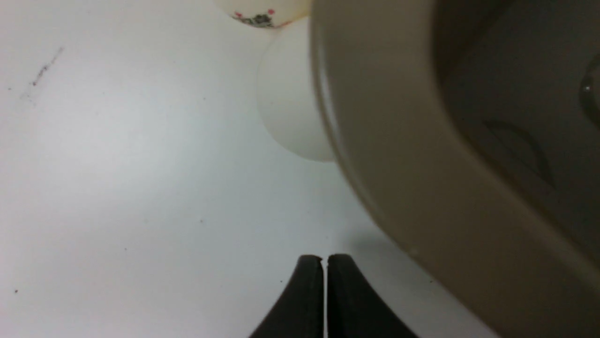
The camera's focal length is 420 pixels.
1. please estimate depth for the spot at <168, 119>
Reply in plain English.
Close to 5.4 inches.
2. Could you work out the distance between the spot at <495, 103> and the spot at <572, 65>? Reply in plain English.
~1.0 inches
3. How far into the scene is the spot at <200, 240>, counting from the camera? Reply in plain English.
Approximately 5.5 inches.
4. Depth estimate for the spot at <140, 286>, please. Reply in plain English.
The spot at <140, 286> sits about 5.6 inches away.
